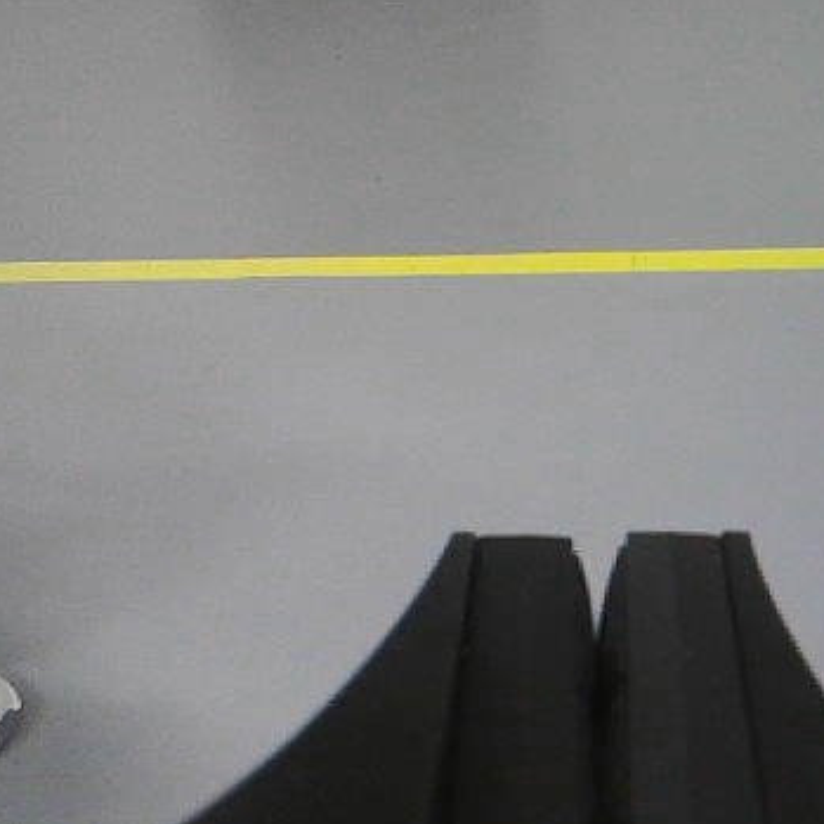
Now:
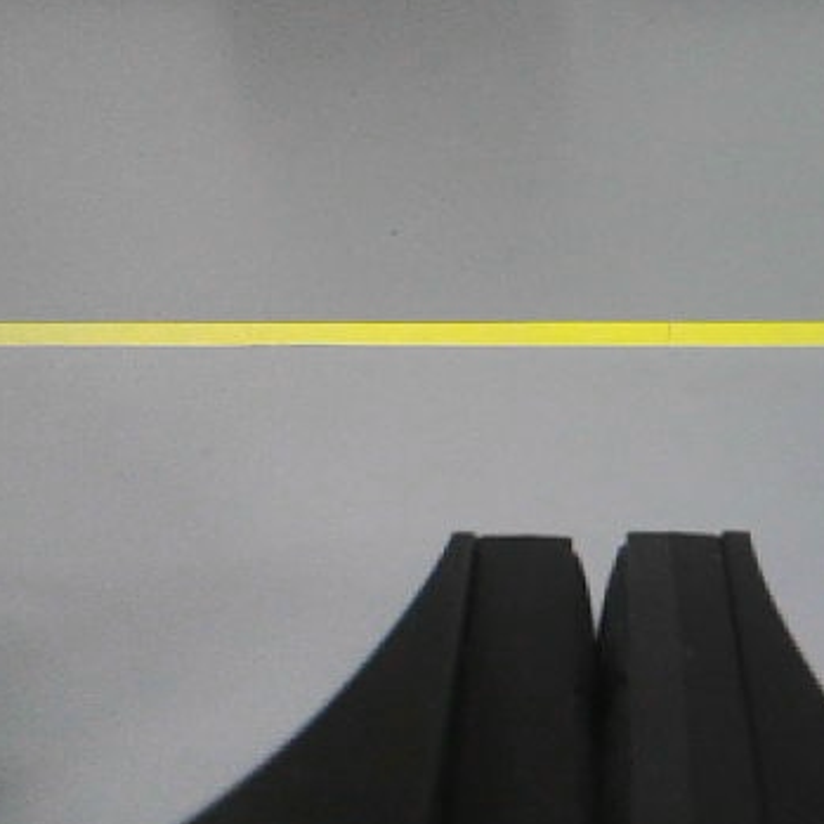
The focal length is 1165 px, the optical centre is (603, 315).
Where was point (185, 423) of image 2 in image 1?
[190, 345]
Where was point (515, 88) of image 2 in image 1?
[490, 51]
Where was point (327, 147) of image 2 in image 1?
[313, 105]
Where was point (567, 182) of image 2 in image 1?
[540, 133]
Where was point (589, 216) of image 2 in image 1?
[560, 161]
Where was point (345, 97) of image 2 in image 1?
[329, 61]
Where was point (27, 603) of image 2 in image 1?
[53, 495]
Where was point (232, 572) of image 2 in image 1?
[240, 465]
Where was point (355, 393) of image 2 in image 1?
[346, 316]
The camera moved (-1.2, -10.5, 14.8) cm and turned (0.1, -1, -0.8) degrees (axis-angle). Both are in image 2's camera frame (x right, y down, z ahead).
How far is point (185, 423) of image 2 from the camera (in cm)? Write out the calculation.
Match in image 1: (190, 345)
Lens distortion: small
With the camera's turn undone = (190, 345) rotated by (-0.1, 1, 0.8) degrees = (212, 341)
Disparity in y = 341 - 423 = -82 px
Pixels from centre = 341 - 315 = 26 px
Depth = (focal length × move down - pixels from centre × move ahead) / disparity = (1165 × (-10.5) - 26 × 14.8) / (-82) = (-12232.5 - 384.8) / (-82) = -12617.3 / (-82) = 153.9 cm
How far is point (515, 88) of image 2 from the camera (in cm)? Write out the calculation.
Match in image 1: (490, 51)
Lens distortion: small
With the camera's turn undone = (490, 51) rotated by (-0.1, 1, 0.8) degrees = (514, 52)
Disparity in y = 52 - 88 = -36 px
Pixels from centre = 52 - 315 = -263 px
Depth = (focal length × move down - pixels from centre × move ahead) / disparity = (1165 × (-10.5) - (-263) × 14.8) / (-36) = (-12232.5 - (-3892.4)) / (-36) = -8340.1 / (-36) = 231.7 cm
